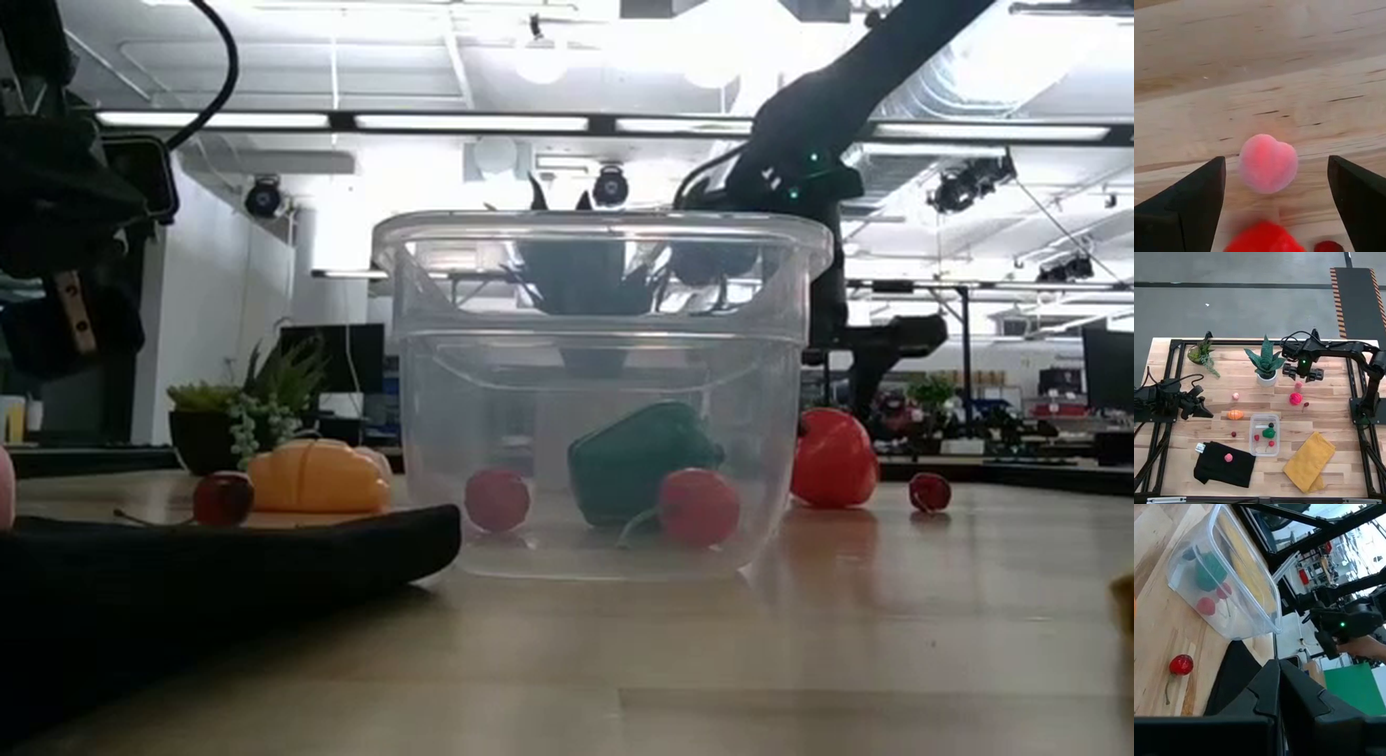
The pink peach at [1268, 162] is at a depth of 5.0 inches.
From the viewpoint of this photo, the spot at [1321, 90] is 5.1 inches away.
As far as I can tell, the spot at [1238, 196] is 6.4 inches from the camera.
The estimated depth of the spot at [1189, 68] from the camera is 4.7 inches.
From the camera's viewpoint, the farther of the spot at [1210, 41] and the spot at [1269, 127] is the spot at [1269, 127].
The straight-line distance between the pink peach at [1268, 162] and the spot at [1210, 41] is 2.8 inches.
In this image, the depth of the spot at [1343, 111] is roughly 5.3 inches.
From the viewpoint of this photo, the spot at [1328, 109] is 5.3 inches away.
